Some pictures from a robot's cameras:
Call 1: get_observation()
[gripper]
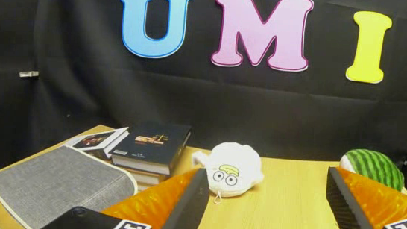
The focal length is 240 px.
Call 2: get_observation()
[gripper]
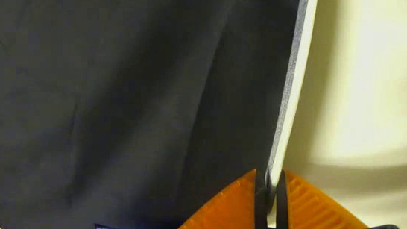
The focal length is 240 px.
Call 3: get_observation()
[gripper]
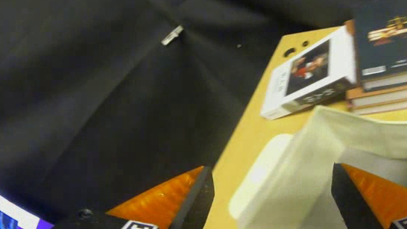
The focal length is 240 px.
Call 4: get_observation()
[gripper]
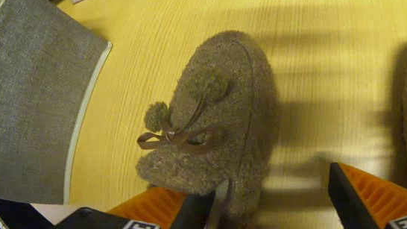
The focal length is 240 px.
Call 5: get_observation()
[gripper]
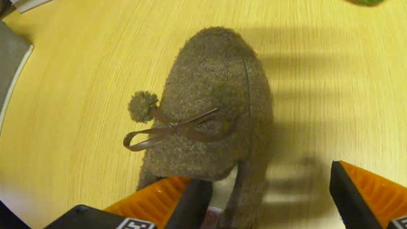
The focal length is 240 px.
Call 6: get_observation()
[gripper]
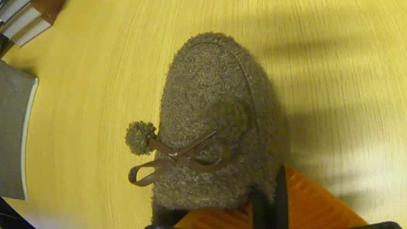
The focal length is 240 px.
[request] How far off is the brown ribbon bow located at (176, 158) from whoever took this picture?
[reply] 12.8 cm.
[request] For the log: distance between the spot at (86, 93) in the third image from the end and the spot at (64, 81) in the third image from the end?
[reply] 4.3 cm.
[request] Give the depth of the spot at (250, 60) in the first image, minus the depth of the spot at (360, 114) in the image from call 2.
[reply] 69.9 cm.
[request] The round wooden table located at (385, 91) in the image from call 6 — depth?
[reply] 15.3 cm.
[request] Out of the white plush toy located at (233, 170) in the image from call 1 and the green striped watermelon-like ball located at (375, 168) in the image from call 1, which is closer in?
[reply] The green striped watermelon-like ball.
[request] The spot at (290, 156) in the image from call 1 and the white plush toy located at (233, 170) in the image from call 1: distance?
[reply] 45.2 cm.
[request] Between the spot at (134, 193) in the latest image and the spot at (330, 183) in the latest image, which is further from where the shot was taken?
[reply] The spot at (134, 193) in the latest image.
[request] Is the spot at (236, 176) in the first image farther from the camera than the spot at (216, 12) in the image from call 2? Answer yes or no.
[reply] No.
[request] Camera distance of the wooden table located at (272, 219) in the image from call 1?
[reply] 51.0 cm.
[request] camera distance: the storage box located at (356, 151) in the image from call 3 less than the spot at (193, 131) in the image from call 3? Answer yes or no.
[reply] Yes.
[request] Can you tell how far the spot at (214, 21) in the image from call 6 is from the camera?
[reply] 24.9 cm.
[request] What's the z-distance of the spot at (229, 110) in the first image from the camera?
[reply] 93.8 cm.
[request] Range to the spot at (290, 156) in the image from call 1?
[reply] 95.2 cm.
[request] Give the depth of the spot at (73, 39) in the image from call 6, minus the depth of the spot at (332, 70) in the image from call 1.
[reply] -43.1 cm.
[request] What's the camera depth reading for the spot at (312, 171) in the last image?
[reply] 16.8 cm.
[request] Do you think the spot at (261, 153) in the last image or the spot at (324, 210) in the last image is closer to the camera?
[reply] The spot at (324, 210) in the last image.
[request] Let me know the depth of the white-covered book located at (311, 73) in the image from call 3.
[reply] 47.7 cm.
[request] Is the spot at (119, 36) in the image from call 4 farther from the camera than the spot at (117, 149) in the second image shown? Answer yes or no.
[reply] No.
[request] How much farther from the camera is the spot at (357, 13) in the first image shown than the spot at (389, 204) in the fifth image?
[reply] 61.1 cm.
